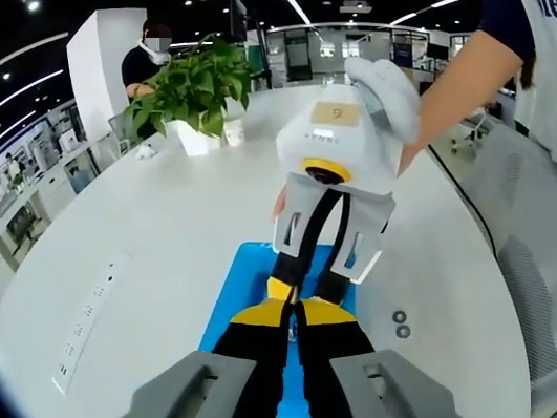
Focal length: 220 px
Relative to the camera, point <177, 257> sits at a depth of 30.4 centimeters.
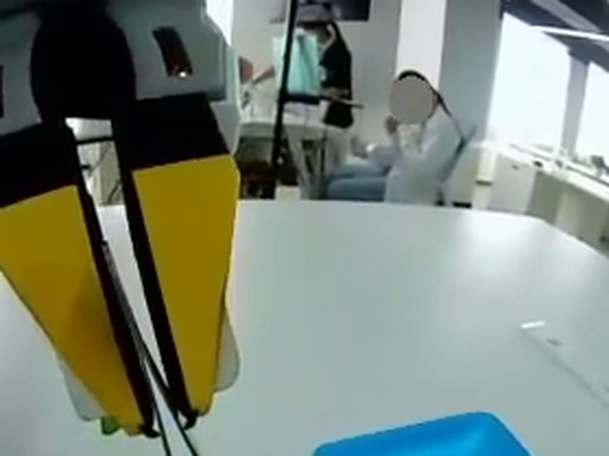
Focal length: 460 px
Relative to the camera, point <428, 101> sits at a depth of 209.1 centimeters.
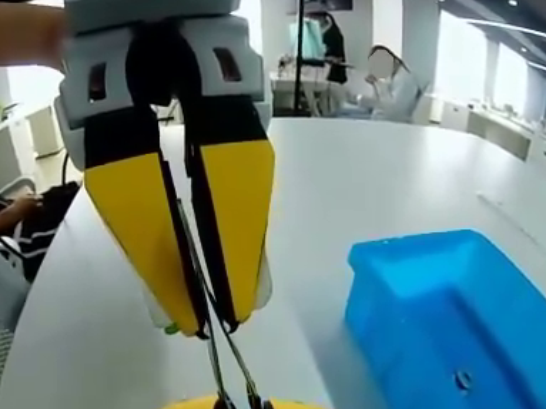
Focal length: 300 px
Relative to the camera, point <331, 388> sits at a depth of 13.6 centimeters.
